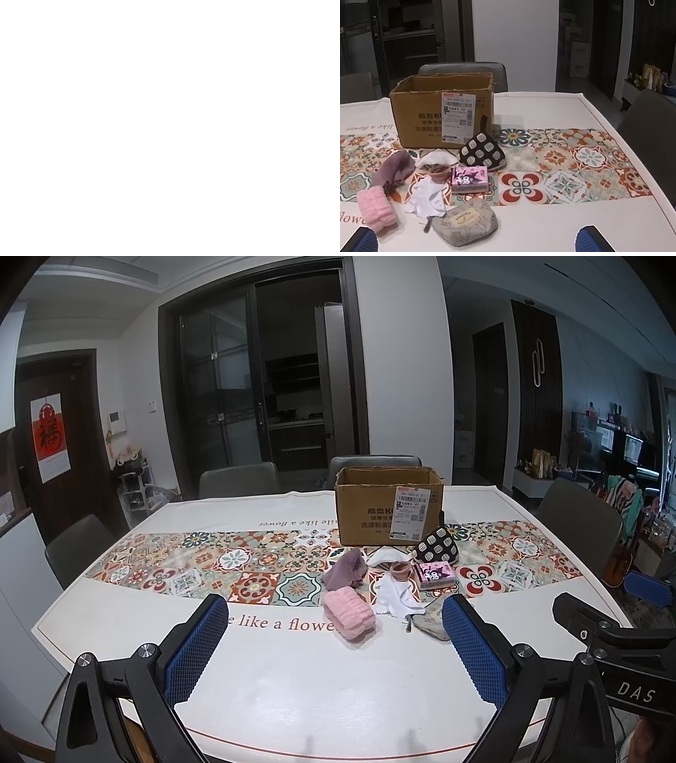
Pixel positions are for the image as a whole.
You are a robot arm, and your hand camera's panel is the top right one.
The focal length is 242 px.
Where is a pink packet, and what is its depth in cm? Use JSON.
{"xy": [470, 179], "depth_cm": 44.7}
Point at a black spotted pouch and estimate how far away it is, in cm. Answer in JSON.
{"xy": [482, 153], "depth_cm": 49.4}
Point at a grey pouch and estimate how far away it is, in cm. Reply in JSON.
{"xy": [466, 226], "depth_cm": 37.5}
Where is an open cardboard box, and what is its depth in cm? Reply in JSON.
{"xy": [441, 108], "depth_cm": 52.4}
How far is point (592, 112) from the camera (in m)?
0.73
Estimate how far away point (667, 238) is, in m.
0.32
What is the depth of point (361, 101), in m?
0.96
